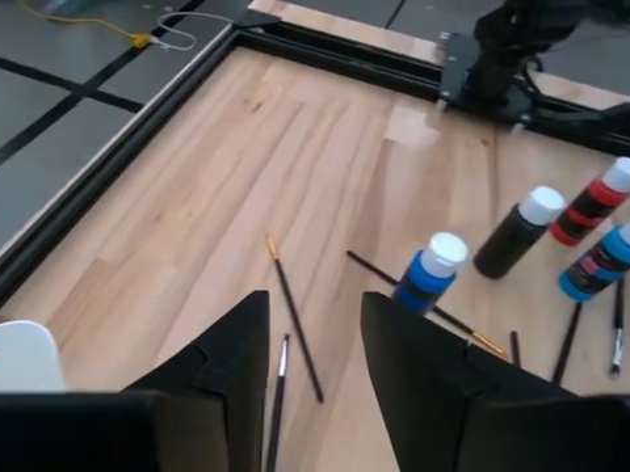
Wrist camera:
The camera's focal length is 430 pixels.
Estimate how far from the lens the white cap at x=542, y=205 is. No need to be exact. 14 inches, roughly.
